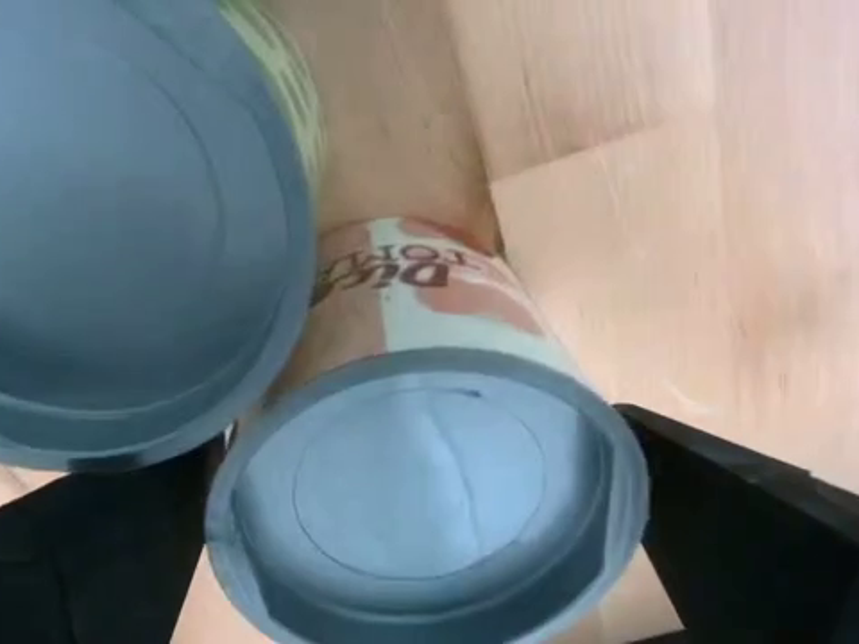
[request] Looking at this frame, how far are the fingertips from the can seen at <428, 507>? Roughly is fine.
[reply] about 0.02 m
